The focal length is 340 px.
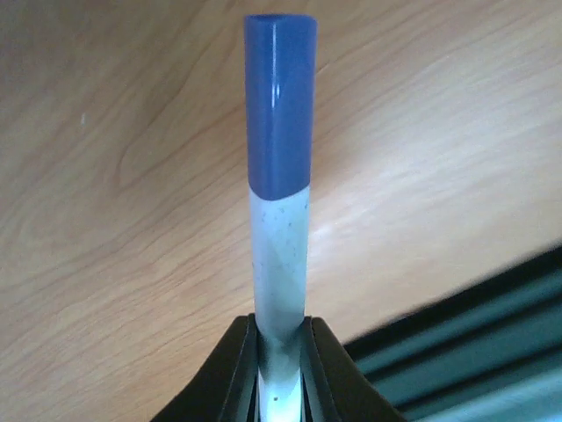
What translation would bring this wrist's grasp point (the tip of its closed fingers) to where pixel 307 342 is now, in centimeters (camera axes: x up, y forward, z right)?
(0.6, -2.0, 0.6)

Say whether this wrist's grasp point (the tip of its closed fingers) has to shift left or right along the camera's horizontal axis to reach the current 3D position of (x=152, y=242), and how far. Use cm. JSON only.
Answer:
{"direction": "left", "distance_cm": 5.7}

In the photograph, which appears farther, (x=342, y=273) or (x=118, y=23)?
(x=342, y=273)

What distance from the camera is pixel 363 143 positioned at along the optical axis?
0.132 metres

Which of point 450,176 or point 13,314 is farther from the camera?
point 13,314

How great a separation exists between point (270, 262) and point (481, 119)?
0.104 m

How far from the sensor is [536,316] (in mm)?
157

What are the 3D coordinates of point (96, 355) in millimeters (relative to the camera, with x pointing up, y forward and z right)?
(-77, 184, -98)

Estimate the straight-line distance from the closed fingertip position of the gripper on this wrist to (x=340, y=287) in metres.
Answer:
0.069

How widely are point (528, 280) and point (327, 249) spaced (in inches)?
3.56

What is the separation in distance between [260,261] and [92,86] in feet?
0.344

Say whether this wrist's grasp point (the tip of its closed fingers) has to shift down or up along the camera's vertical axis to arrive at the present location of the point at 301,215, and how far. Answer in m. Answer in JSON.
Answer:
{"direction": "up", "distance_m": 0.034}

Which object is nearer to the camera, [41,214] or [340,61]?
[340,61]

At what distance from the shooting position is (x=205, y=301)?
0.544ft

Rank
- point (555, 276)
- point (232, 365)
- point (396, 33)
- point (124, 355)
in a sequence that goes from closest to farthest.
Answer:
point (232, 365), point (396, 33), point (555, 276), point (124, 355)

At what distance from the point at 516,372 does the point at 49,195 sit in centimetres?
23.5

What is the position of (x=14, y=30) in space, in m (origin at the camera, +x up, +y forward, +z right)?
(0.067, 0.124, -0.096)

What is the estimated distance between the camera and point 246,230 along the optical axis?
0.150 m

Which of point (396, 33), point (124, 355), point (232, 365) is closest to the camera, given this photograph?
point (232, 365)

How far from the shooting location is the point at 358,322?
165 mm

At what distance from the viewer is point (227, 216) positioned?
14.8 centimetres

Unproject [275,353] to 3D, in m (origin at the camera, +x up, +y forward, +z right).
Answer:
(-0.034, 0.084, -0.001)

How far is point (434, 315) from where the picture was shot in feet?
0.527

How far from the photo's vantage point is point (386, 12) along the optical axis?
0.115 metres

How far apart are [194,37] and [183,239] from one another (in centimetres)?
8.2

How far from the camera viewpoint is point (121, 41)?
4.86 inches

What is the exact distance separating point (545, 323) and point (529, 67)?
0.115m
